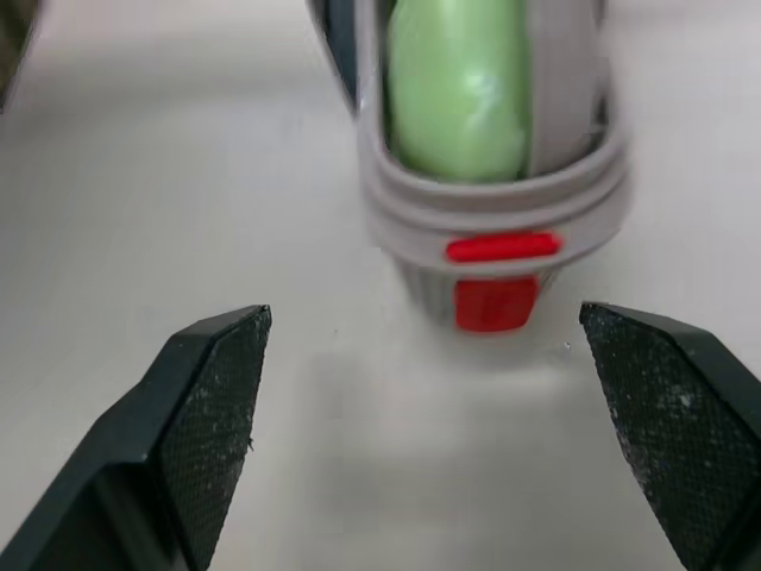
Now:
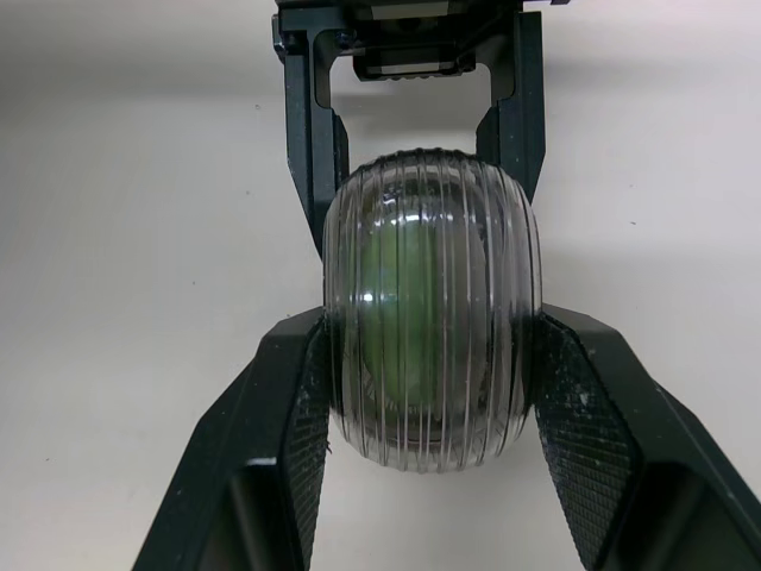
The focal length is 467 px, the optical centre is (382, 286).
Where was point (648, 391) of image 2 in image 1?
on the gripper
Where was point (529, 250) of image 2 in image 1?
moved
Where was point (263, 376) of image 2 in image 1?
on the gripper
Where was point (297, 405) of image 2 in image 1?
on the gripper
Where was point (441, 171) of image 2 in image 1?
out of view
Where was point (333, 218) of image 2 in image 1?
moved
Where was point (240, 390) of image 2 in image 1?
on the gripper
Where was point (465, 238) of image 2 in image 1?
moved
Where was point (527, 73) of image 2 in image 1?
out of view
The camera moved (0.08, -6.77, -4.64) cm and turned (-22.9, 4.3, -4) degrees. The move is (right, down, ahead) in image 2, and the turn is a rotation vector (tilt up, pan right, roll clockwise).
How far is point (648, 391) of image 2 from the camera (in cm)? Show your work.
Same point in image 1: it moves with the camera, so can't triangulate
Depth by eye ≈ 6.4 cm
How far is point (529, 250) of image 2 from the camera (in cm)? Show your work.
Same point in image 1: it moved, so can't triangulate
Depth by eye ≈ 9.0 cm
